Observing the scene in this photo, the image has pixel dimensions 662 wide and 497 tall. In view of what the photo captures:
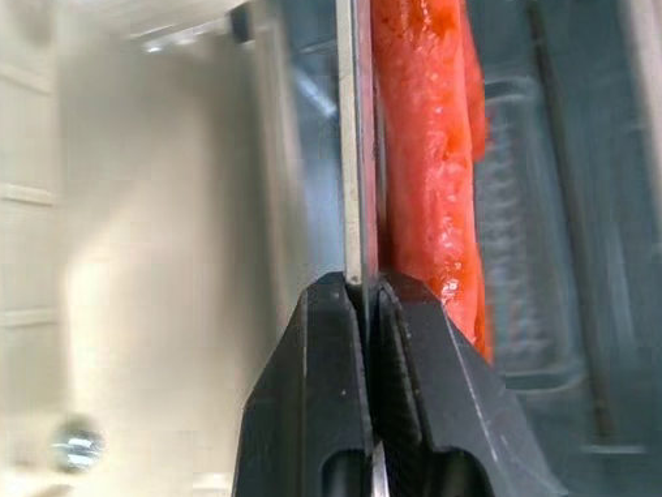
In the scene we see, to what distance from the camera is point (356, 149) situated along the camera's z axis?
9.0cm

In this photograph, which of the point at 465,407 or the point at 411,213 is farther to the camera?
the point at 411,213

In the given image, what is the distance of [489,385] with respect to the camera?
6.3 centimetres

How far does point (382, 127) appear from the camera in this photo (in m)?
0.103

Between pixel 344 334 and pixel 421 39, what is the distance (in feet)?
0.203

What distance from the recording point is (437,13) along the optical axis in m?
0.101

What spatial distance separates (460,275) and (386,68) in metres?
0.043

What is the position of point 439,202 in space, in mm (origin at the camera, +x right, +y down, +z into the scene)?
(21, -9, 99)

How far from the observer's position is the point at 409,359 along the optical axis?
0.065m

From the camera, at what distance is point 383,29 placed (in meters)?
0.101

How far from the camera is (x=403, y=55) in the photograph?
0.100 meters

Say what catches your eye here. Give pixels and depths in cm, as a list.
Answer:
- sausage (424, 127): 10.0 cm

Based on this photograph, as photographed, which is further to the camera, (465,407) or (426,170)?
(426,170)

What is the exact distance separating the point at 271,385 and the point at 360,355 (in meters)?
0.012

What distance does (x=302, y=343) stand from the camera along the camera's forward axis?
7.0 cm

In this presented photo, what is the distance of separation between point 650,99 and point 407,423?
0.552 feet

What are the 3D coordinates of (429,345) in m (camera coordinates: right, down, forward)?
(0.013, 0.012, 0.067)
